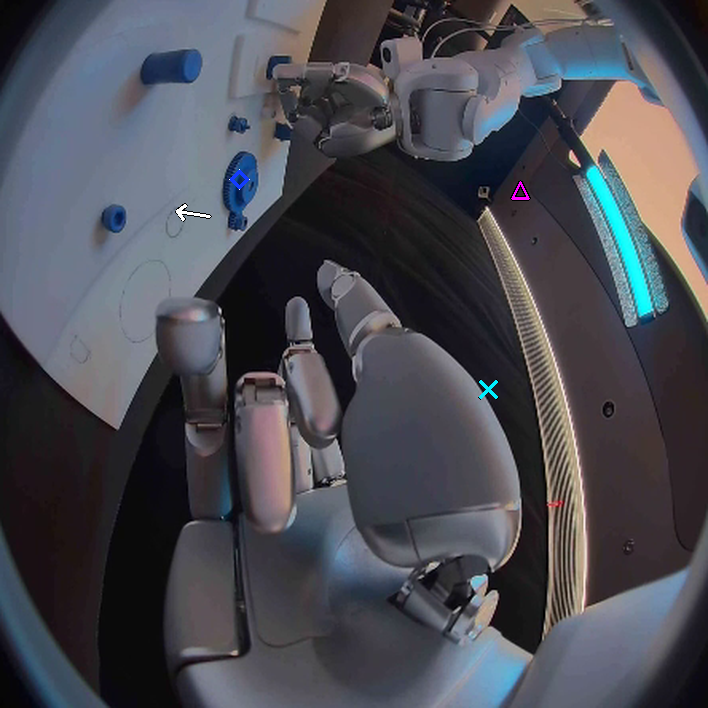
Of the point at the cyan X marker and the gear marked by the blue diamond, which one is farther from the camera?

the point at the cyan X marker

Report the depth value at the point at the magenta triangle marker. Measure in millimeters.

1894 mm

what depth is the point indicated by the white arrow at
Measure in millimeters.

135 mm

